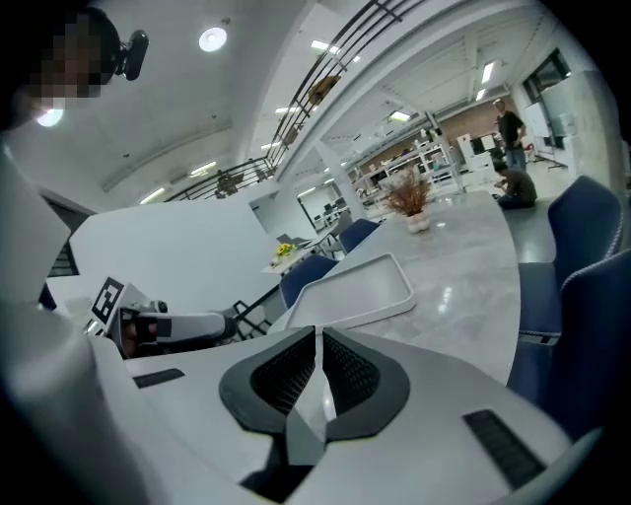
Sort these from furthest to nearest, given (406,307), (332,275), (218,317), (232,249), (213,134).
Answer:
(213,134) → (232,249) → (332,275) → (406,307) → (218,317)

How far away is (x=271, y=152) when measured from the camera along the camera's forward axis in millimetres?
4580

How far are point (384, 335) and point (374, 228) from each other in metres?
0.854

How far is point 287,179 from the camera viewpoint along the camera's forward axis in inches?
182.19

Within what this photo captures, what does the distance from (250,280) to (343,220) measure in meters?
2.051

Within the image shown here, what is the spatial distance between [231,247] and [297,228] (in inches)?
130.25

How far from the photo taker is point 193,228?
2.158m

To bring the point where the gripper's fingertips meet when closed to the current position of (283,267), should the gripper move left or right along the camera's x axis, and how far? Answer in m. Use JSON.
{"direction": "left", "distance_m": 0.295}

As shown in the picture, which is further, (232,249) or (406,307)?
(232,249)

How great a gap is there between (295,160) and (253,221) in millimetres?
2155

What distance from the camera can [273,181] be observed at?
468.9cm

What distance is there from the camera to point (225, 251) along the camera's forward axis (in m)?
2.485

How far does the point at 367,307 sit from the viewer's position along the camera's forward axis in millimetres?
371

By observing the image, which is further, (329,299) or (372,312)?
(329,299)

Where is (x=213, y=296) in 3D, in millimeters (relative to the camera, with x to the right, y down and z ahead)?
(-1781, 706, 2230)

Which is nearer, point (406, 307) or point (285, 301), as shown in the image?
point (406, 307)

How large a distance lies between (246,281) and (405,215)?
2.810 meters

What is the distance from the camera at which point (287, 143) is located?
3.810m

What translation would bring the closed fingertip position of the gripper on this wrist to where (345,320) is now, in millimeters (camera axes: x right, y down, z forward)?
(77, 103, 234)

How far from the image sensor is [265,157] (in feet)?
14.934

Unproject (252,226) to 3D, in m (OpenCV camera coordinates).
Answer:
(-1.338, -0.614, 2.961)

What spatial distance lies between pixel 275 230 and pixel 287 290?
190.31 inches

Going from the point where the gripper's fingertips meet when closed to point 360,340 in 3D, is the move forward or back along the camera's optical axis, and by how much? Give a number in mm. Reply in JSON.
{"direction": "back", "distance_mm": 26}

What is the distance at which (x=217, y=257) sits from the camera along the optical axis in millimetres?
2370

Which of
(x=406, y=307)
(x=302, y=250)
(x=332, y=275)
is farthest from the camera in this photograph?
(x=302, y=250)

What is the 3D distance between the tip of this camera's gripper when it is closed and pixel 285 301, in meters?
0.616

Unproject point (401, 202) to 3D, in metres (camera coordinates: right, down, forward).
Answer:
(0.352, -0.219, 0.548)
